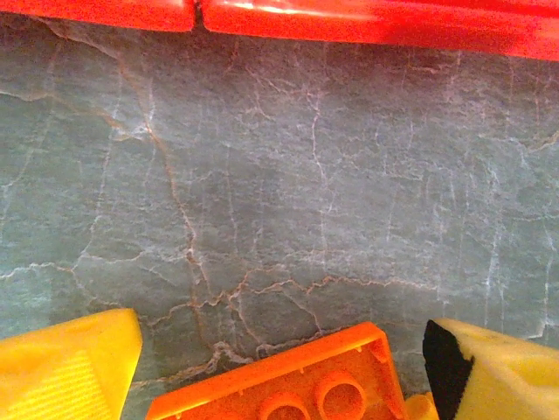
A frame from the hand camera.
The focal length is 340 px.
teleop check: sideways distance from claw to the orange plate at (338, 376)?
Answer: right 1.6 cm
